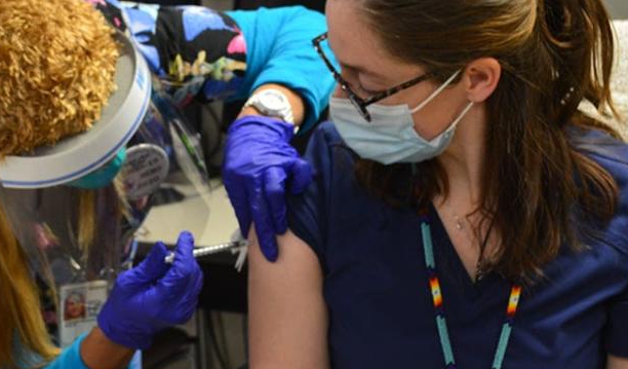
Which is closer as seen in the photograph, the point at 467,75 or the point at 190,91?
the point at 467,75

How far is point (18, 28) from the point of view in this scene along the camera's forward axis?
1268mm

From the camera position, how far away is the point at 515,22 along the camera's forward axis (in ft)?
4.33

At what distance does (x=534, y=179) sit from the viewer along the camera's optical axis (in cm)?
140

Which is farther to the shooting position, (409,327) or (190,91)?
(190,91)

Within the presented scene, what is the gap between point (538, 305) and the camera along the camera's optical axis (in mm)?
1395

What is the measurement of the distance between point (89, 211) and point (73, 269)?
0.11 meters

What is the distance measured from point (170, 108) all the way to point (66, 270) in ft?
0.86

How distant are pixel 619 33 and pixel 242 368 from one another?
777 millimetres

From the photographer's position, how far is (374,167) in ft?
4.74

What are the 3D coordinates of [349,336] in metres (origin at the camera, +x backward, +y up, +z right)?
(-1.44, -0.19, 0.05)

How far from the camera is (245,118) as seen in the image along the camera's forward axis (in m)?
1.57

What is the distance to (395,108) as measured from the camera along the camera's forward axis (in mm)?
1323

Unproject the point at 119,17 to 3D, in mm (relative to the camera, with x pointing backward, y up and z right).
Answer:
(-1575, 234, -274)

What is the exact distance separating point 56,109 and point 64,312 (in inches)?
16.5

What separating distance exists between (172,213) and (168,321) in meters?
0.23

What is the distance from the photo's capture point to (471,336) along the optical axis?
1.39 metres

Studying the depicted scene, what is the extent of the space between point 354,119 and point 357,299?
233 mm

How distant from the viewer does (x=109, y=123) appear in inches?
51.8

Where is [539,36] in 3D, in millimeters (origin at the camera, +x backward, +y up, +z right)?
(-1375, 180, 274)

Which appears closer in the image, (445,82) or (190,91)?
(445,82)
